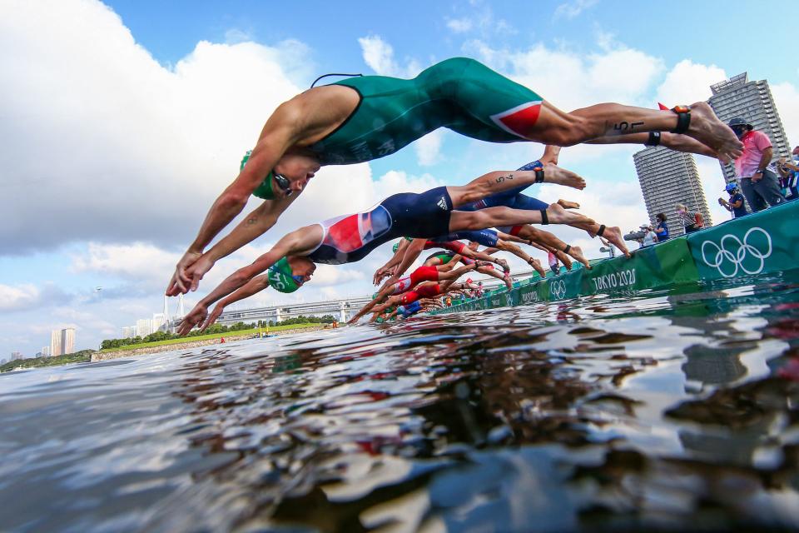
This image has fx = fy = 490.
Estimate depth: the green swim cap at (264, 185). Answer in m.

The depth is 1.90 m.

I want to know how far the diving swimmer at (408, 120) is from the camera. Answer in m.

1.69 m from the camera.

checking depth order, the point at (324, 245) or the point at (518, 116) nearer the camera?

It's the point at (518, 116).

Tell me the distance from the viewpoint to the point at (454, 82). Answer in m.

1.56 m, roughly.

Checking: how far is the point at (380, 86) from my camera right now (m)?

Roughly 1.63 m.

